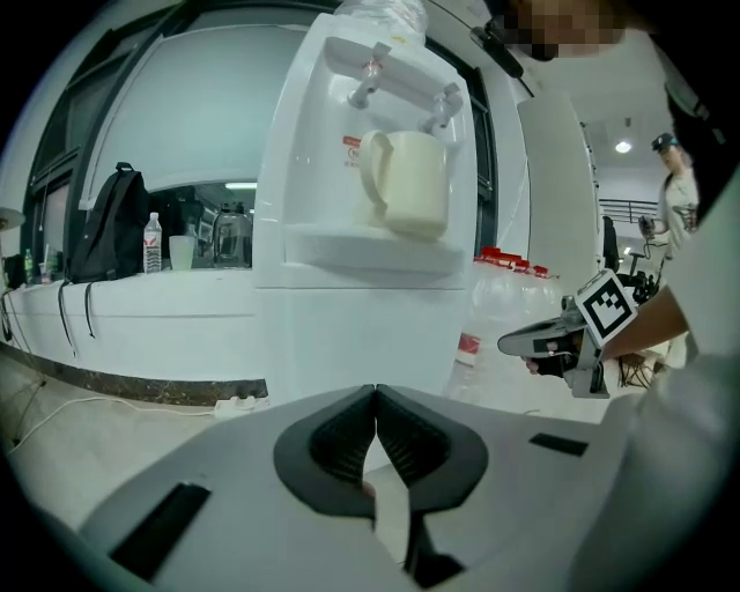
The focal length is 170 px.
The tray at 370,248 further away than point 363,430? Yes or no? yes
